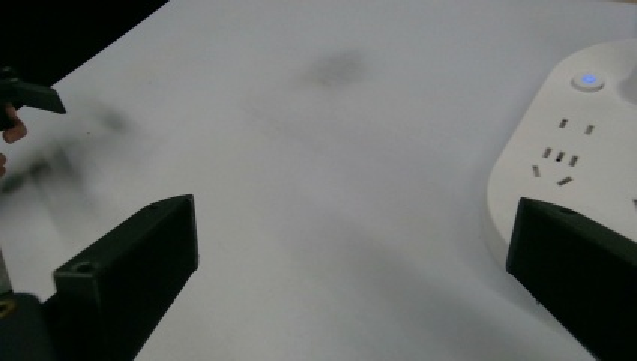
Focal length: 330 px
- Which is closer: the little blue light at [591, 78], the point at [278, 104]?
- The little blue light at [591, 78].
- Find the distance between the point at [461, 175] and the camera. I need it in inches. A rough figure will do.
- 9 inches.
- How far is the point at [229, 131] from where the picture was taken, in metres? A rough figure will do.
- 0.32 metres.
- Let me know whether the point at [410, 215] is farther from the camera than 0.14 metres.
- Yes.
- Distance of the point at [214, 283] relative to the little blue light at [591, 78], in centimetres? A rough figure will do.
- 28 centimetres.
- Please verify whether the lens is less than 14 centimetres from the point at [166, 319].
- No.
